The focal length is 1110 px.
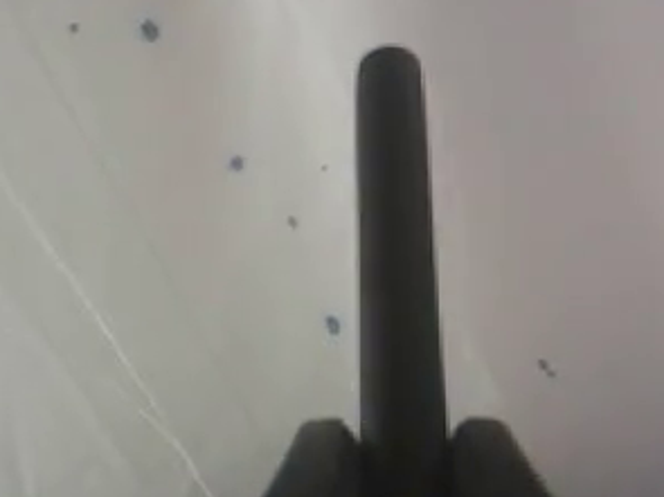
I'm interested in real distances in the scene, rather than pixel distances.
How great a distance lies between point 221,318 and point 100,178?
4.03 inches

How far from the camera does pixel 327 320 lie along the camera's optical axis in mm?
607

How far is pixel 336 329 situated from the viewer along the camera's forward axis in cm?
60.8

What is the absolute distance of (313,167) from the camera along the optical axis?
1.847ft

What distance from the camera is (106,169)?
1.981ft

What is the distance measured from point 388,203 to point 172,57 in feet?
1.474

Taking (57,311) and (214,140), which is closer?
(214,140)

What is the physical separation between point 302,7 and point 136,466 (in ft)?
1.079

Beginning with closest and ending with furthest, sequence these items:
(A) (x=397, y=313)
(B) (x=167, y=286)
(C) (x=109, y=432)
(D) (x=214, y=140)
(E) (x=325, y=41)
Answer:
(A) (x=397, y=313), (E) (x=325, y=41), (D) (x=214, y=140), (B) (x=167, y=286), (C) (x=109, y=432)

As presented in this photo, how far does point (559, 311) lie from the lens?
555 millimetres

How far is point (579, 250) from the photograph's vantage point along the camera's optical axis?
1.757ft

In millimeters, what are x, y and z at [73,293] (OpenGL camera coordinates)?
(-150, -26, -653)

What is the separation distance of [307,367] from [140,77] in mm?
185

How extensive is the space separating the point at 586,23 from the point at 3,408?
44.3 centimetres

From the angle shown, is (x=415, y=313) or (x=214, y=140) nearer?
(x=415, y=313)

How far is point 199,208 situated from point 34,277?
0.123 metres

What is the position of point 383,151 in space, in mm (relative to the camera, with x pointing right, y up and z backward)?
(6, 12, -132)

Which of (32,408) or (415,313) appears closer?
(415,313)

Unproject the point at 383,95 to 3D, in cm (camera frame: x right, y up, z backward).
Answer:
(0.7, 1.9, -13.8)

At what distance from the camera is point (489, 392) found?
1.943 ft

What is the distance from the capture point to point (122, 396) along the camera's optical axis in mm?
681

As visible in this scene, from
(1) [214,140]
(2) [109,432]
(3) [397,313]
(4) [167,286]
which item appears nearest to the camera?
(3) [397,313]

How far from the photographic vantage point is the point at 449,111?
522mm
